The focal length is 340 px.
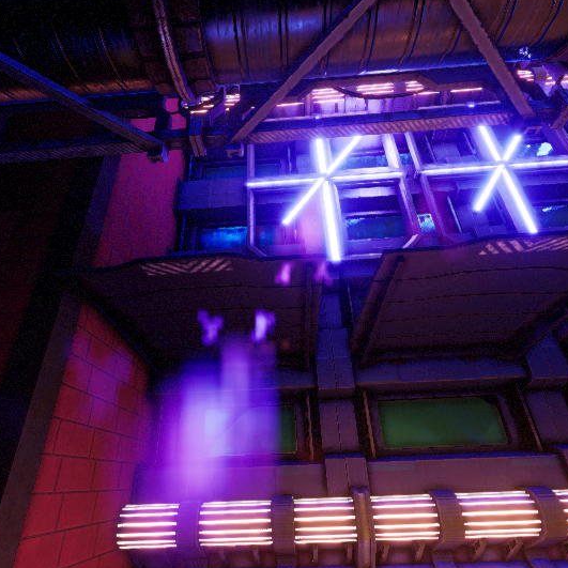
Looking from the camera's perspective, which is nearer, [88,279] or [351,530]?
[88,279]

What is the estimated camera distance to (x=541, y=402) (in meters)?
8.28

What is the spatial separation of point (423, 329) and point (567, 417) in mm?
4134

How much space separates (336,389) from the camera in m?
8.15

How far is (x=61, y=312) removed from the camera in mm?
5078

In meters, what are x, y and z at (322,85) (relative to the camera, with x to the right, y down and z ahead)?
(0.57, -3.00, 5.32)

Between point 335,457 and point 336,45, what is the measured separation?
7.37 metres

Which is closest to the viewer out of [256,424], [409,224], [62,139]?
[62,139]

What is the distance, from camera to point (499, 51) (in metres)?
3.92

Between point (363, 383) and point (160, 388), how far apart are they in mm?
4980

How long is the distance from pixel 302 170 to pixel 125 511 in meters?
10.6

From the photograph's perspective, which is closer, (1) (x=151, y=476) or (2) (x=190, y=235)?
(1) (x=151, y=476)

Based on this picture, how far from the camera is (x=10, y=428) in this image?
4.17 m

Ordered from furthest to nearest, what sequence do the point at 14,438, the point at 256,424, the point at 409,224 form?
the point at 409,224
the point at 256,424
the point at 14,438

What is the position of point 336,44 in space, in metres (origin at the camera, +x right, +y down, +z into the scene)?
(0.60, -2.75, 4.06)

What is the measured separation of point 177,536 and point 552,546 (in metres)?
7.53

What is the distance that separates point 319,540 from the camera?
21.0 feet

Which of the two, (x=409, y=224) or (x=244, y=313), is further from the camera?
(x=409, y=224)

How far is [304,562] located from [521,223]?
33.5 feet

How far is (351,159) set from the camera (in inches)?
520

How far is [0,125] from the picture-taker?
7407 mm

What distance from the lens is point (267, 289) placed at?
5854mm

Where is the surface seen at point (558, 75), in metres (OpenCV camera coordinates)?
(4.02, -3.04, 5.25)
